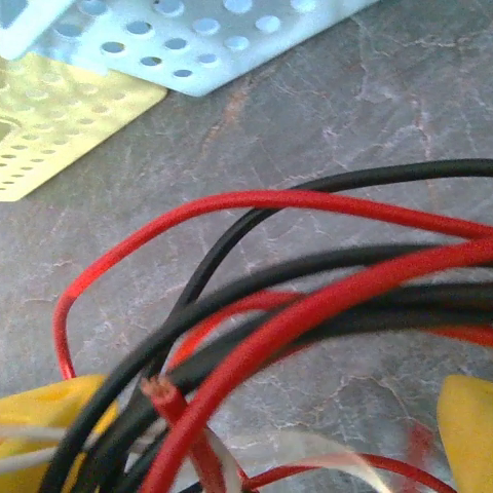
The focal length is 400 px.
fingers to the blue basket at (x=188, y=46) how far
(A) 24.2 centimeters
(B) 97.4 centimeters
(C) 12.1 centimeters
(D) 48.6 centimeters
(C) 12.1 centimeters
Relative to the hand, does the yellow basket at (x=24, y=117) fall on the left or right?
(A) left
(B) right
(A) left
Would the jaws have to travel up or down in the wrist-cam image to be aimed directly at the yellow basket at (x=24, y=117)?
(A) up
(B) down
(A) up
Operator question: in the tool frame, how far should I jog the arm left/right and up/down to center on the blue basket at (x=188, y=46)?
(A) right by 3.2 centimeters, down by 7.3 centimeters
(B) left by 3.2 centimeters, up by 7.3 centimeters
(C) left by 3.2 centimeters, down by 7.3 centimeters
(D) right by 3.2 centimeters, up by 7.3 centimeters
(B) left by 3.2 centimeters, up by 7.3 centimeters
